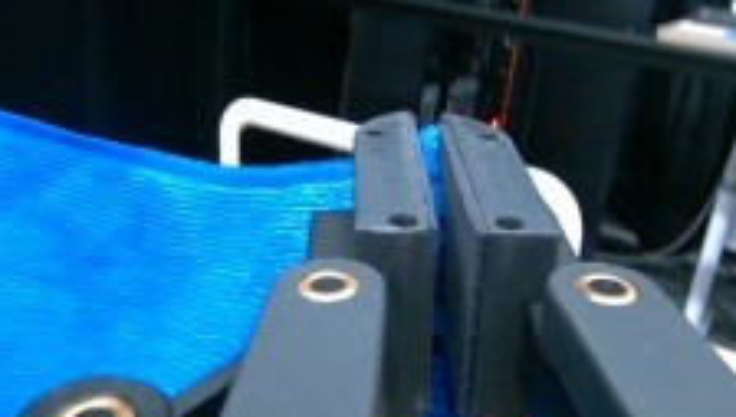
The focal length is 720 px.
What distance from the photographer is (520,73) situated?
6.864 feet

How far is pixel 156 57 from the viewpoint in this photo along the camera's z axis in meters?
1.506

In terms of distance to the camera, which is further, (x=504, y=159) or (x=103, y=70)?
(x=103, y=70)

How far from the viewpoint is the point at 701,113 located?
1.875 m

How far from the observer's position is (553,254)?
79 mm

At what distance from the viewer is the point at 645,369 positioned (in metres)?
0.061

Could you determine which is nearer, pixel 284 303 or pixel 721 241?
pixel 284 303

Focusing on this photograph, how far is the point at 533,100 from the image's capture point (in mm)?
2078

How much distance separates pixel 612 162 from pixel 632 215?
574 mm

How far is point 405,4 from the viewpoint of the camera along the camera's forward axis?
4.165 ft

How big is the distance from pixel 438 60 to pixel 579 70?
0.401 meters

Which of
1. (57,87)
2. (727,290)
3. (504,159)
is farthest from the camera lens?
(727,290)

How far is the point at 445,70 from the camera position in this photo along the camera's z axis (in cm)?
200.9

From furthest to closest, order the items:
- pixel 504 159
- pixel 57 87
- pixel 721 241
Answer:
pixel 721 241, pixel 57 87, pixel 504 159

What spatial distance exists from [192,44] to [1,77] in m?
0.431

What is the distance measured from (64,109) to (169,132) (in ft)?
0.910

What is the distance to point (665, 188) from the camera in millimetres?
1996

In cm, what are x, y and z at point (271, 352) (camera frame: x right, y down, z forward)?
(-0.8, 1.2, 6.3)

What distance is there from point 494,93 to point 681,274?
73.2 cm

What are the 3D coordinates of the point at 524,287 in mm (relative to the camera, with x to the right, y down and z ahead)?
(17, 9, 80)

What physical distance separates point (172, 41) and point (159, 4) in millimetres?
91

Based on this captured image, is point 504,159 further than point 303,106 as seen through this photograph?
No

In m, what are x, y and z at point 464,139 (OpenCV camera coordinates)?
(0.014, -0.010, 0.104)
